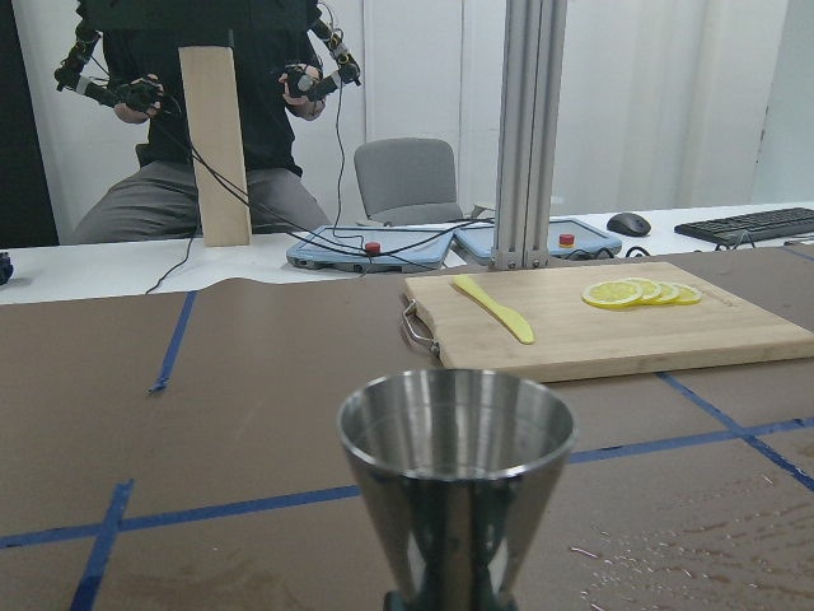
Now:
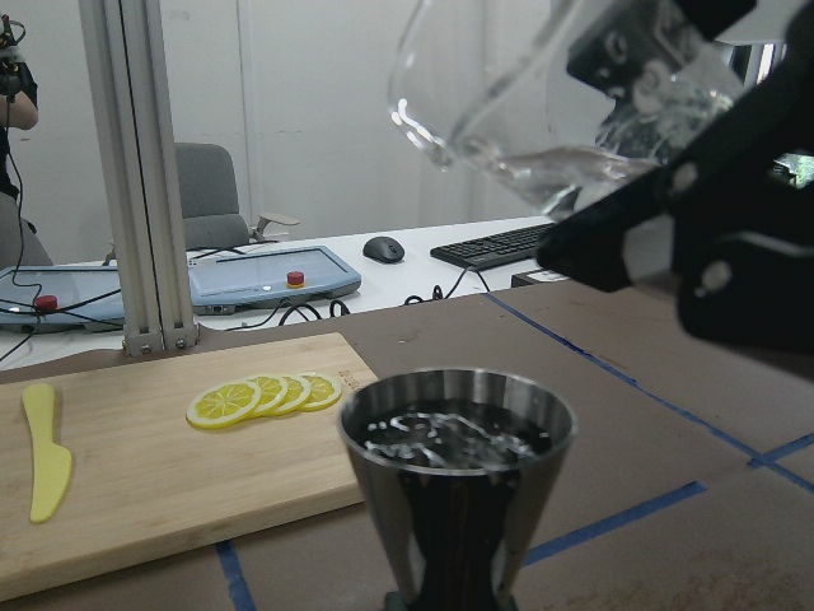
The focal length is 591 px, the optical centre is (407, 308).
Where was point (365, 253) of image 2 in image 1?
[610, 228]
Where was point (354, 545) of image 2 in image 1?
[768, 383]
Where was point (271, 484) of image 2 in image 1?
[686, 339]
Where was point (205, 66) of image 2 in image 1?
[430, 70]
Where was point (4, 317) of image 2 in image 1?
[340, 257]
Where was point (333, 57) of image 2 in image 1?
hidden
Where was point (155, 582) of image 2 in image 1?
[624, 387]
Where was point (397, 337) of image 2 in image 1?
[713, 271]
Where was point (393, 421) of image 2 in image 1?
out of view
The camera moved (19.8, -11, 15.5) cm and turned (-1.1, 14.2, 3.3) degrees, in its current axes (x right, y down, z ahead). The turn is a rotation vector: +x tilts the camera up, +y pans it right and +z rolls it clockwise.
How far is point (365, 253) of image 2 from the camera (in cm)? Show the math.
In image 1: (610, 228)
Lens distortion: small
Without the rotation = (610, 228) rotated by (1.1, -14.2, -3.3) degrees = (452, 214)
Shift in x = 452 - 365 = 87 px
Pixels from centre = 452 - 407 = 45 px
Depth = (focal length * move right - pixels from centre * move ahead) / shift = (591 * 19.8 - 45 * 15.5) / 87 = (11701.8 - 697.5) / 87 = 11004.3 / 87 = 126.5 cm
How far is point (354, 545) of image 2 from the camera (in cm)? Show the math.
In image 1: (768, 383)
Lens distortion: small
Without the rotation = (768, 383) rotated by (1.1, -14.2, -3.3) degrees = (593, 349)
Shift in x = 593 - 354 = 239 px
Pixels from centre = 593 - 407 = 186 px
Depth = (focal length * move right - pixels from centre * move ahead) / shift = (591 * 19.8 - 186 * 15.5) / 239 = (11701.8 - 2883) / 239 = 8818.8 / 239 = 36.9 cm
